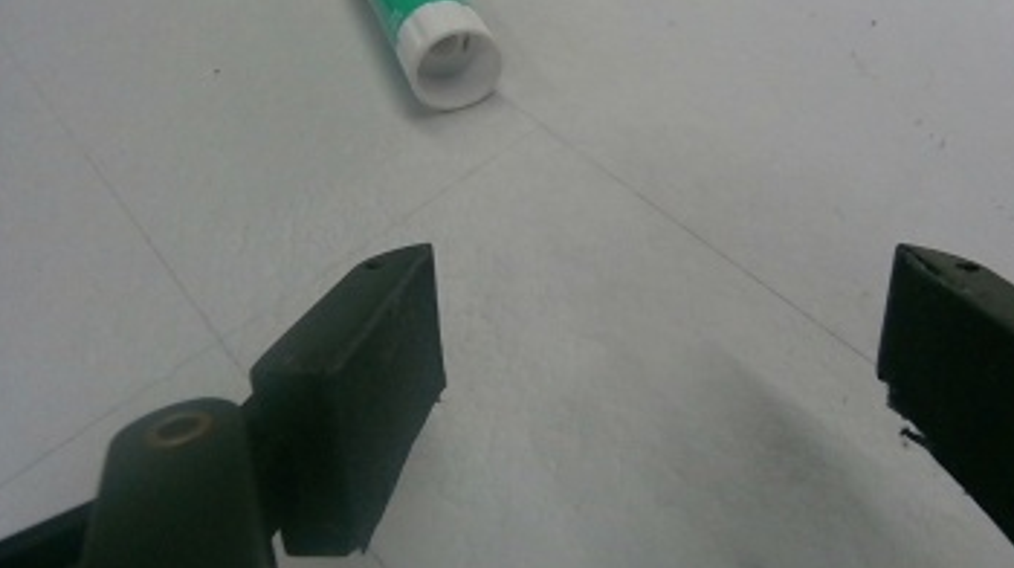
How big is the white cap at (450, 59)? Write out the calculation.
Real size ≈ 2.7 cm
Endpoints: (423, 6), (471, 101)
Apparent size = √((471 − 423)² + (101 − 6)²) = 106 px
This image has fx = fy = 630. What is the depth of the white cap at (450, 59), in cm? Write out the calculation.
Depth = focal length × real size ÷ apparent size = 630 × 2.7 ÷ 106 = 16.0 cm
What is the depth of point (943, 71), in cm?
18.5
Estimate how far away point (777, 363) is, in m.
0.130
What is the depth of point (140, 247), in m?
0.148
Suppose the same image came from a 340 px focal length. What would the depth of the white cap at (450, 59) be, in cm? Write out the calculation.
Depth = focal length × real size ÷ apparent size = 340 × 2.7 ÷ 106 = 8.7 cm
